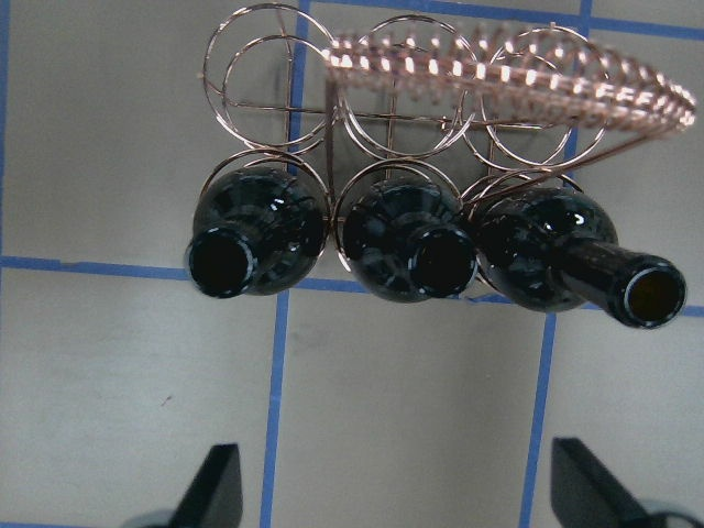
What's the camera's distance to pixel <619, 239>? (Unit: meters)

~0.444 m.

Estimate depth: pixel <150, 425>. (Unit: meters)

~0.446 m.

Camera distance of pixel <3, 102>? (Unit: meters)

~0.414 m.

